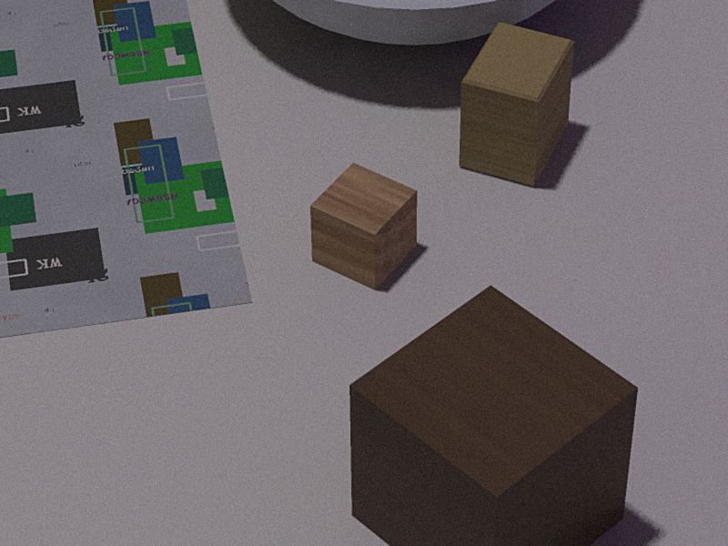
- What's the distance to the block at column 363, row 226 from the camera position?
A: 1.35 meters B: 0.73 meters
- B
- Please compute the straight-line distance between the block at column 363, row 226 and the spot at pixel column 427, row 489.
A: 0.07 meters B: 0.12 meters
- B
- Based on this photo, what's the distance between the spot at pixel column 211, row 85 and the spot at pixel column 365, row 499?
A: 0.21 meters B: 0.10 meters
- A
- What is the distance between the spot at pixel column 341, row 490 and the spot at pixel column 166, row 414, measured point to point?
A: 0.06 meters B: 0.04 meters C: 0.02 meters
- A
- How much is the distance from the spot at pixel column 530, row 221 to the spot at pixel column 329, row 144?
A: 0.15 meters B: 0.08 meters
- B
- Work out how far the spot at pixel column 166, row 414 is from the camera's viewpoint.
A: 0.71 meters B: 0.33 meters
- A
